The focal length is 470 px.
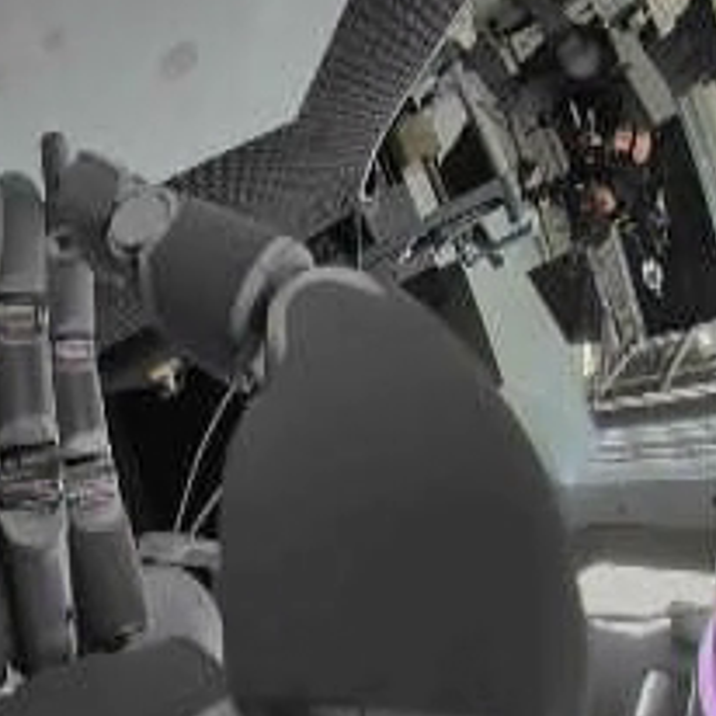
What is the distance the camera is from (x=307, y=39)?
197 millimetres

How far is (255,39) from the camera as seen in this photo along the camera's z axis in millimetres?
171

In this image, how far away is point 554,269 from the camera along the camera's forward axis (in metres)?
3.33

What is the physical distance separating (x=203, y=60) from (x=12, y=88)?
7.7 centimetres

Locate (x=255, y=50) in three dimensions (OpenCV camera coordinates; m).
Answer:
(-0.036, -0.103, 0.178)

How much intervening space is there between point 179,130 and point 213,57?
0.147ft

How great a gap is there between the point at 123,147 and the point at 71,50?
0.07 metres

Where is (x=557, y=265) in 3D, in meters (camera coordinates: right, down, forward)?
(1.445, -0.503, 3.317)

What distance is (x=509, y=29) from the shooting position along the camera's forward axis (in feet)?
8.32

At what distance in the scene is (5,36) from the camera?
0.08 m

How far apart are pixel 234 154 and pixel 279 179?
95 millimetres

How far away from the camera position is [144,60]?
13.5 centimetres

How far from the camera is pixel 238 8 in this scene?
0.479ft

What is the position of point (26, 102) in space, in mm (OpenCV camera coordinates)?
(-97, -67, 110)

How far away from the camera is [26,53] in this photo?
0.09 m

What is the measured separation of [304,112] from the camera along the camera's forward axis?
0.28m

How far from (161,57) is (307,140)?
190 mm
